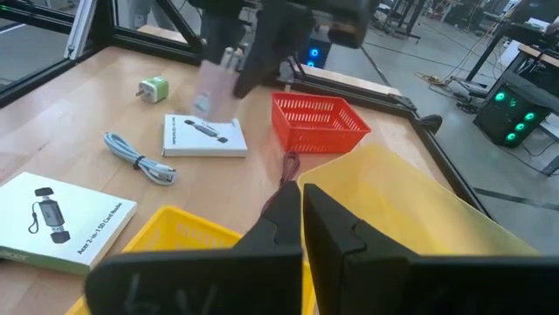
What's the length of the vector from the surface at column 347, row 206 to the surface at column 361, row 252? I need it in inches.
14.0 inches

Is the surface at column 361, row 252 in front of the surface at column 210, row 153, as seen from the camera? Write 1 for yes and 0 for no.
1

Work out how far the surface at column 347, row 206 is from the camera's viewpoint. I need it in inches.
16.1 inches

Which one is more in the foreground, the surface at column 541, row 98 or the surface at column 231, row 226?
The surface at column 231, row 226

Say how far the surface at column 300, row 24 is from the surface at column 231, row 226. I need it in inches.
8.9 inches

Which is closest to the camera between the surface at column 300, row 24 and the surface at column 505, row 168?
The surface at column 300, row 24

